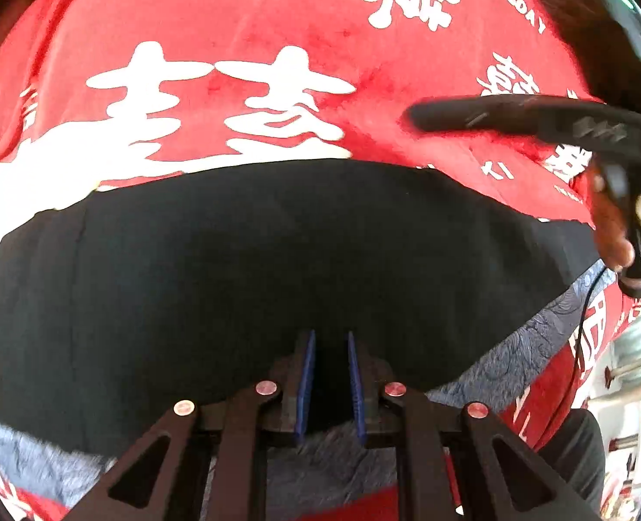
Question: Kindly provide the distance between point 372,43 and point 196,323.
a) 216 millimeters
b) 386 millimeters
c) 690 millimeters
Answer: b

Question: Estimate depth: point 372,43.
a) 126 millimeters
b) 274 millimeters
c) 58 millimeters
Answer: b

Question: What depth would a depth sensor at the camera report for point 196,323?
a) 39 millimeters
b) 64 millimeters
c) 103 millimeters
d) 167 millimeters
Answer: c

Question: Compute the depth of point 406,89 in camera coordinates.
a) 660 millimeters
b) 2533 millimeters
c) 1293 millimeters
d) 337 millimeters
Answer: d

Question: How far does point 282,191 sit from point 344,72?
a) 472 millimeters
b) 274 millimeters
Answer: b

